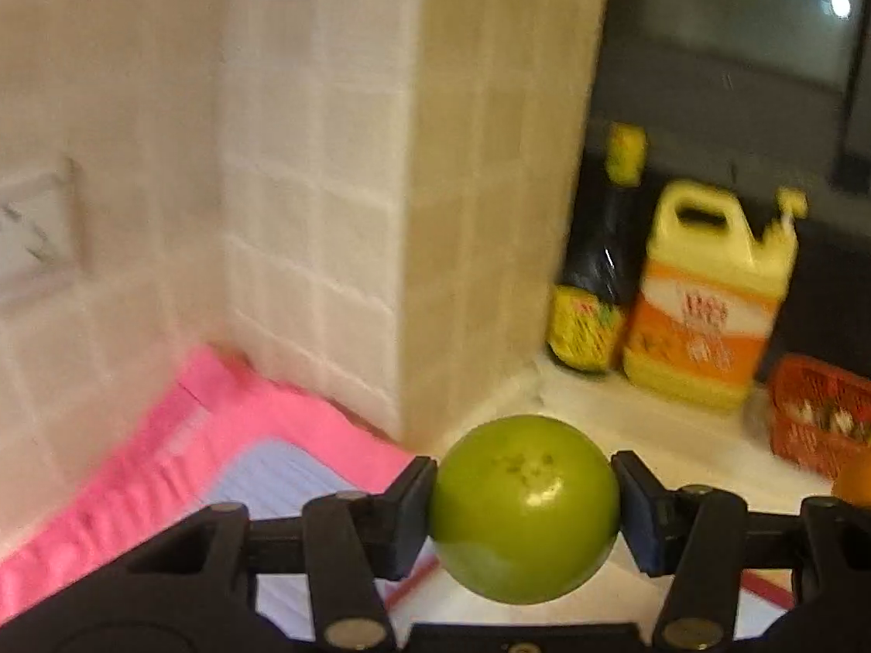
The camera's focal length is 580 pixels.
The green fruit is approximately 0.04 m in width.
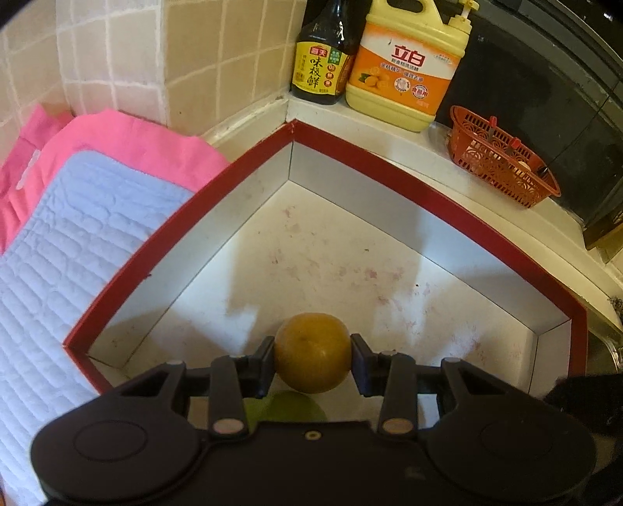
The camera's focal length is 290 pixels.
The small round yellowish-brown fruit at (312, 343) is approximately 0.04 m in width.
